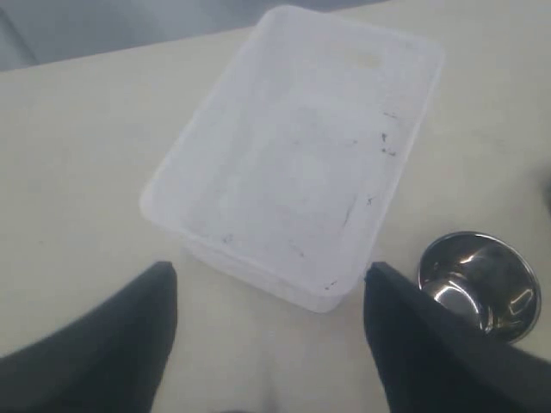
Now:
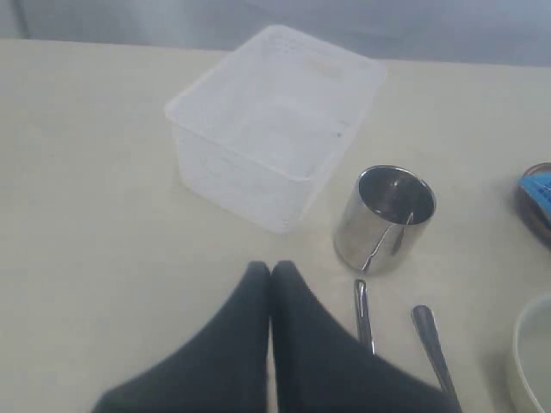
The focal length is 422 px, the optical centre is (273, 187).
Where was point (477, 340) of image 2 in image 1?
out of view
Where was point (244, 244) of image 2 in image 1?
[278, 337]
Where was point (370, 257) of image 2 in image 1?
hidden
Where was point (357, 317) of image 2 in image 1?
out of view
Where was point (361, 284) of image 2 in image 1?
hidden
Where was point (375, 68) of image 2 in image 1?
[426, 47]
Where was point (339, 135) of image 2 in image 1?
[386, 138]
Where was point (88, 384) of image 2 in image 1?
out of view
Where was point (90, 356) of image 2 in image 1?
out of view
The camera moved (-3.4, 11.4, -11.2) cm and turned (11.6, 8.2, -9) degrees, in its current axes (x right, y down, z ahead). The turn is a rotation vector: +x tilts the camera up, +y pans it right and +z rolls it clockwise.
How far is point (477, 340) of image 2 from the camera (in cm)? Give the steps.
In image 1: out of view, so can't triangulate
Depth ≈ 35.9 cm
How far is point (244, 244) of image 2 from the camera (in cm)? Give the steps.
In image 1: (278, 337)
Lens distortion: small
Without the rotation = (278, 337) rotated by (-11.6, -8.2, 9) degrees = (181, 439)
Parallax in y = 439 - 244 = 195 px
Pixels from centre = 439 - 187 = 252 px
Depth = (focal length · move down - pixels from centre · move ahead) / parallax = (422 · 11.4 - 252 · (-11.2)) / 195 = (4810.8 - (-2822.4)) / 195 = 7633.2 / 195 = 39.1 cm
